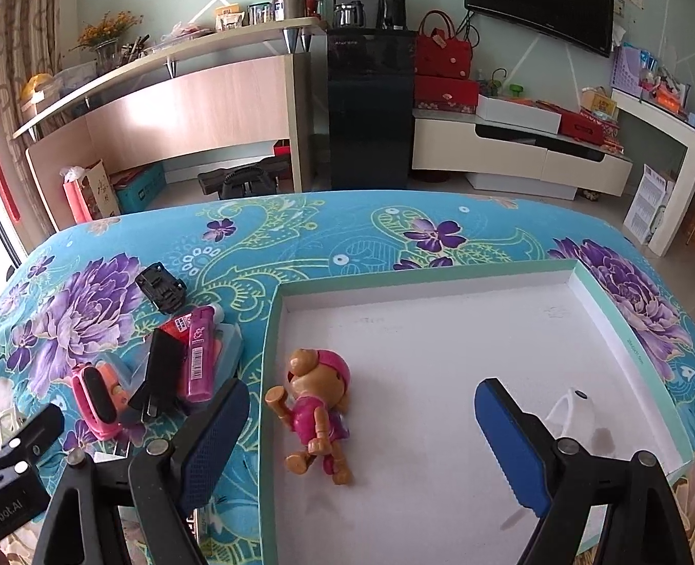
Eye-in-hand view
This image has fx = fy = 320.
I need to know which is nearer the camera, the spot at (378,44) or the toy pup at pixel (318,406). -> toy pup at pixel (318,406)
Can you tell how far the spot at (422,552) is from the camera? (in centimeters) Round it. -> 12
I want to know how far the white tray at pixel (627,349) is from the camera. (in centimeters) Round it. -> 19
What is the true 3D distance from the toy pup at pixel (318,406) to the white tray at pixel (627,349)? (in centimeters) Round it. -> 26
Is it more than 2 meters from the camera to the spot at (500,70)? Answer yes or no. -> No.
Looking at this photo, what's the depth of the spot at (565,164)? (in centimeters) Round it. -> 118
